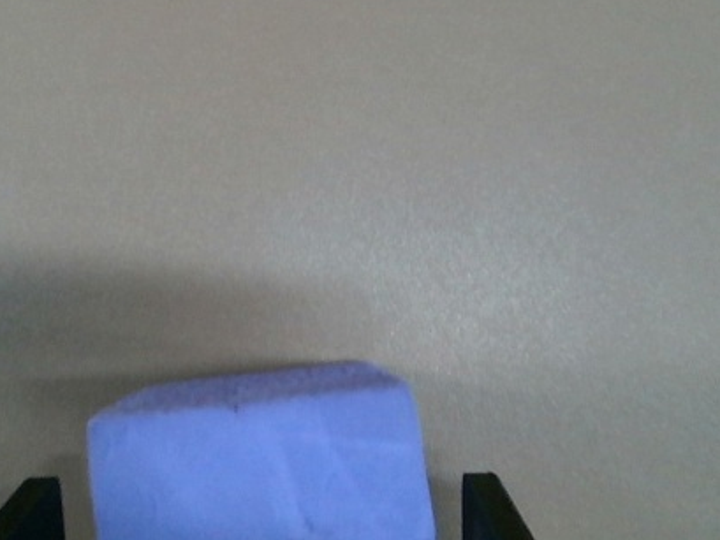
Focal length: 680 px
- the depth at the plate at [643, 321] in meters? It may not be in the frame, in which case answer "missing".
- missing
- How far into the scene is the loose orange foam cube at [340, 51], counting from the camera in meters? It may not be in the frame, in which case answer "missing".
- missing
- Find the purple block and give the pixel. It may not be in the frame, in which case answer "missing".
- [261, 496]
